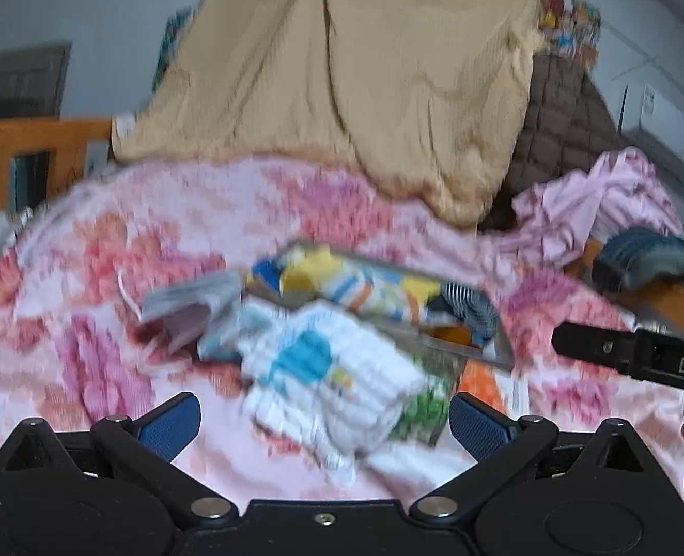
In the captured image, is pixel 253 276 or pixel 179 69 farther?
pixel 179 69

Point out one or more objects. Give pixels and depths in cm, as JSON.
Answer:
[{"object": "grey face mask", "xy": [186, 298], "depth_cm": 30.8}]

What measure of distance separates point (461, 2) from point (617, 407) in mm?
1480

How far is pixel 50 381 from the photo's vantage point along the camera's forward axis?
21.5 cm

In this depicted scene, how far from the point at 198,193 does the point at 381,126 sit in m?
0.612

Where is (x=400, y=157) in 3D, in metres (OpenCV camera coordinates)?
(0.162, -0.331, 1.023)

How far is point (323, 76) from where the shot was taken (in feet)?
3.693

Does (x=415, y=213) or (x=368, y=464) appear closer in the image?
(x=368, y=464)

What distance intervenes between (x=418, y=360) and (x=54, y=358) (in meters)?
0.323

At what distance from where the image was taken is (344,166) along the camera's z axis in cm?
101.8

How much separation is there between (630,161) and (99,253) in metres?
1.148

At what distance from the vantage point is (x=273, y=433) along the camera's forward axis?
0.855 ft

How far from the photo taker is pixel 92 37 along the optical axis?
116.7 cm

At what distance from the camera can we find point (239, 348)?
314 mm

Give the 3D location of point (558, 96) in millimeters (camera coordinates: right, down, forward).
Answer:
(629, -535, 906)

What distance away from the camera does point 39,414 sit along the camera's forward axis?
0.200 m

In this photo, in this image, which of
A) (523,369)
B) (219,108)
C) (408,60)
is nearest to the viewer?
(523,369)

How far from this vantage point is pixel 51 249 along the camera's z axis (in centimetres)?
32.7
